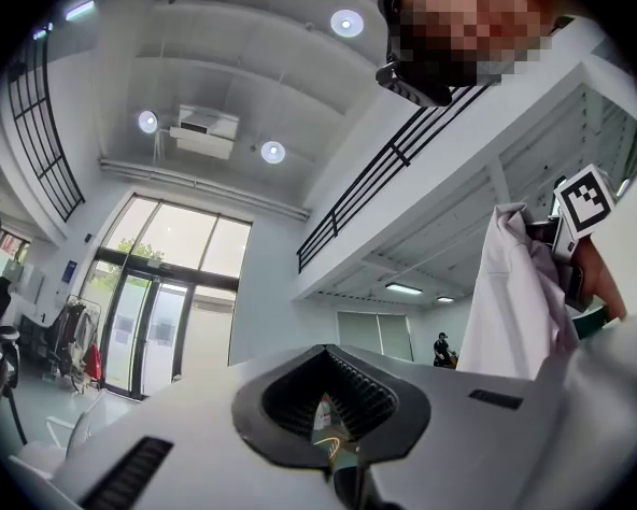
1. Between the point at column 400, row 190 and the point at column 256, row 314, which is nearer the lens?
the point at column 400, row 190
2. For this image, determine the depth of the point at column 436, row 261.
2.80 m
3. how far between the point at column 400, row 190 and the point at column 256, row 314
3.34 m
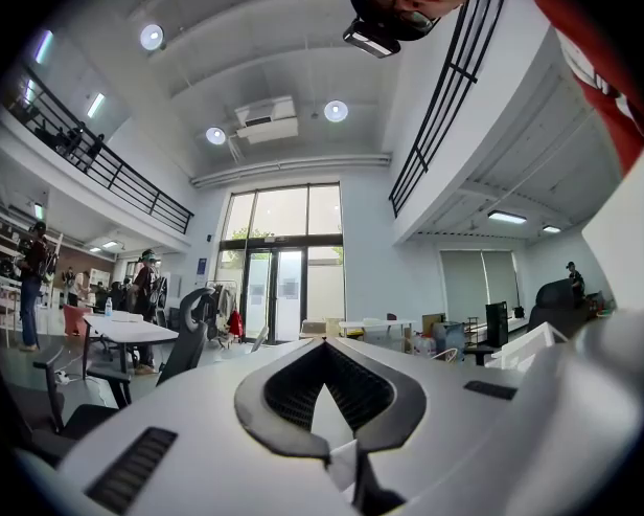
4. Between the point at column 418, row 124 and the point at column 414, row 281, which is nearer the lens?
the point at column 418, row 124
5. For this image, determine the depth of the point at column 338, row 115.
2.87 m
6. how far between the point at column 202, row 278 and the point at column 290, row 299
2.58 m
